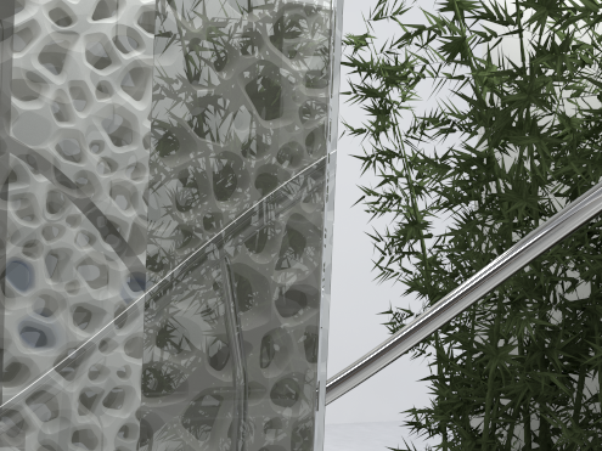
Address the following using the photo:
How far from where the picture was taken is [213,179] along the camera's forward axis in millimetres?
1578

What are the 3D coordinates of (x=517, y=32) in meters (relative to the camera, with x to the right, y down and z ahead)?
(0.79, -0.70, 3.96)

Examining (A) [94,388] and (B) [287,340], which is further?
(B) [287,340]

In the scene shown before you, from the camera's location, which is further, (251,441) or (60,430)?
(251,441)

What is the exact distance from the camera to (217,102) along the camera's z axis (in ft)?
5.19

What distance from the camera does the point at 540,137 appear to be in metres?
3.86

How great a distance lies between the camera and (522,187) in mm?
3910

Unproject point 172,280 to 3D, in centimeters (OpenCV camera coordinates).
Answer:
(-18, 8, 155)

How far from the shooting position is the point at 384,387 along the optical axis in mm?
9935

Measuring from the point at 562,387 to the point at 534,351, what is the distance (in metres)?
0.35

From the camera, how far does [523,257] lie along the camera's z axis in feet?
8.27

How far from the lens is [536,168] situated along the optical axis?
4.00 metres

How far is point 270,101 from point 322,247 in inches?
9.3

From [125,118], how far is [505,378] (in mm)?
3248

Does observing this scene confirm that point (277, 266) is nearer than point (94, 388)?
No

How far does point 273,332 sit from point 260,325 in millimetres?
24

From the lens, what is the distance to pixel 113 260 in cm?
151

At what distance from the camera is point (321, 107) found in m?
1.66

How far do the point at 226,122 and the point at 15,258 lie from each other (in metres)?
0.36

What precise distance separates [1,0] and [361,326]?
852 centimetres

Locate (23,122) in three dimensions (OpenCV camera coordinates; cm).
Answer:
(-37, -14, 145)
